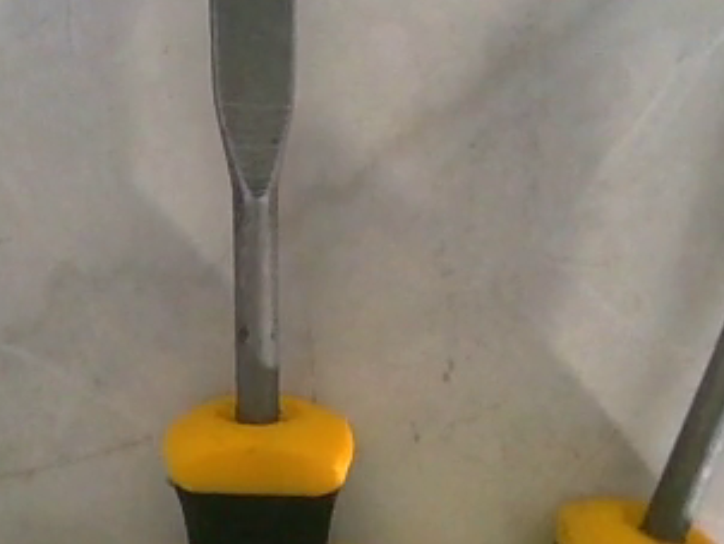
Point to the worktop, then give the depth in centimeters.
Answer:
(511, 61), 8.5 centimeters

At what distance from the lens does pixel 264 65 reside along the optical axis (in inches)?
3.24

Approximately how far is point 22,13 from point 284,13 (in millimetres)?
24

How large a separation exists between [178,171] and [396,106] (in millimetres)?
21

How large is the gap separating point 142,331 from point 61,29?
0.097 ft

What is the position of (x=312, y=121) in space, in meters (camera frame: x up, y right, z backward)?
(0.014, -0.005, -0.085)

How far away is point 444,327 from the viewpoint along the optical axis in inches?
3.57

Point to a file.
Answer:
(250, 34)

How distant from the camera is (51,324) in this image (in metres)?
0.090

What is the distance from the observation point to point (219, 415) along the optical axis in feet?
0.294

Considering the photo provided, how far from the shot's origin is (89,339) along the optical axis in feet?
0.296

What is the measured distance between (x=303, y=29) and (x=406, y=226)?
0.066ft

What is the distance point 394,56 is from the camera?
0.084 metres

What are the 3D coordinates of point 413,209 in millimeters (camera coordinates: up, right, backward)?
(6, 5, -88)

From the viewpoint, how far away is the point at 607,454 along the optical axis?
94 millimetres

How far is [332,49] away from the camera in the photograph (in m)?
0.084
